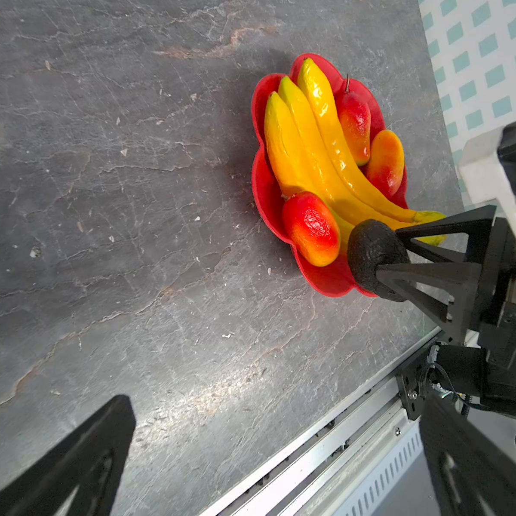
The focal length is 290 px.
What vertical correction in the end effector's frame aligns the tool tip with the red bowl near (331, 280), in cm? 7.0 down
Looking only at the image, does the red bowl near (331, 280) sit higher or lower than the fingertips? higher
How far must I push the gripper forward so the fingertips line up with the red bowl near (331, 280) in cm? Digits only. 18.9
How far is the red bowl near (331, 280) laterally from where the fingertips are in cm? 6.3 right
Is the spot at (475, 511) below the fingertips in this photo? yes
